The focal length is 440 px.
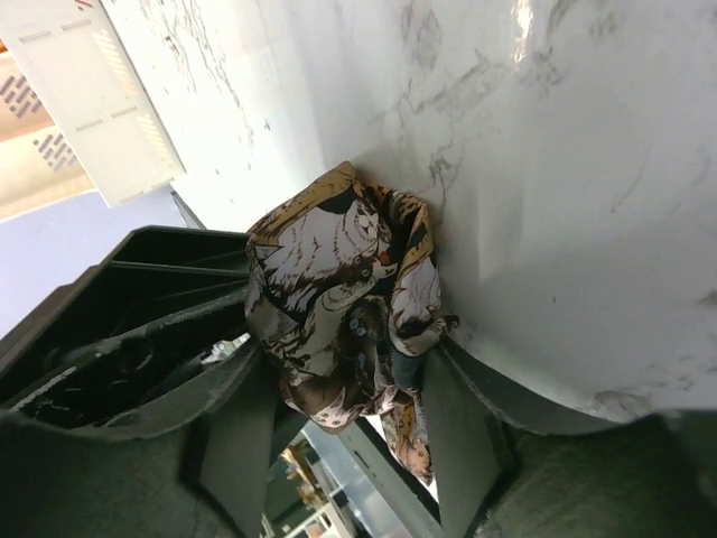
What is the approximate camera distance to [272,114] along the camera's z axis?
0.600 feet

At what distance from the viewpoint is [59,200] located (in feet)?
1.819

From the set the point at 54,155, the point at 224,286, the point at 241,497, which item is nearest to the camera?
the point at 241,497

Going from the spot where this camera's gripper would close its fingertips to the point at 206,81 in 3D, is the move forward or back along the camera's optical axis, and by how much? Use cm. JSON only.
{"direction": "forward", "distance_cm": 9.0}

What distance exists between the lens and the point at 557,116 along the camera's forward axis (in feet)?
0.242

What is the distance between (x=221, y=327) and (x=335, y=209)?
0.048 meters

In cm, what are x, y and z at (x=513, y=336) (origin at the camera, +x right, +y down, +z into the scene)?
(4.2, 1.8, 11.7)

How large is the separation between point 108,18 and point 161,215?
435 millimetres

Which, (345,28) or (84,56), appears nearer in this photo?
(345,28)

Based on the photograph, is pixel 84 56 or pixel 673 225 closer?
pixel 673 225

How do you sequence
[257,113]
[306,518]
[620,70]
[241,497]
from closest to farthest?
1. [620,70]
2. [241,497]
3. [257,113]
4. [306,518]

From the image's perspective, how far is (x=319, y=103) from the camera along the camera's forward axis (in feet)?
0.469

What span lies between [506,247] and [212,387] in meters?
0.072

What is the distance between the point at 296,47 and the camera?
0.137m

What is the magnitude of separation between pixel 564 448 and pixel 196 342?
0.103 meters

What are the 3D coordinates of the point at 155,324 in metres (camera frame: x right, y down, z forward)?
(-0.053, 0.014, 0.115)

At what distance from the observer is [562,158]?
77 mm

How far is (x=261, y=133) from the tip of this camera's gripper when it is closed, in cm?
11.1

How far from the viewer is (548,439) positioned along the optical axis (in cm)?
4.7

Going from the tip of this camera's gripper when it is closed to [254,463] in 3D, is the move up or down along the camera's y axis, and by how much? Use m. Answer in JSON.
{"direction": "down", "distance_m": 0.023}

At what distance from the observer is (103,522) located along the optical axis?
1.83 inches

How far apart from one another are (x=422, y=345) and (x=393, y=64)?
0.071m

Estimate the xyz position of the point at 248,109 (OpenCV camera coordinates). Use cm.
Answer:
(-5.1, -7.5, 20.5)

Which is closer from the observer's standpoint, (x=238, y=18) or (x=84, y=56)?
(x=238, y=18)

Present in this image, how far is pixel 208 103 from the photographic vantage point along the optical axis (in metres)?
0.259

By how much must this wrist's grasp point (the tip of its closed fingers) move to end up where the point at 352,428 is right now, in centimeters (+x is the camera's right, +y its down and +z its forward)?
(-0.2, 12.4, 25.1)

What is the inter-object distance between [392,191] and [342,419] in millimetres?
72
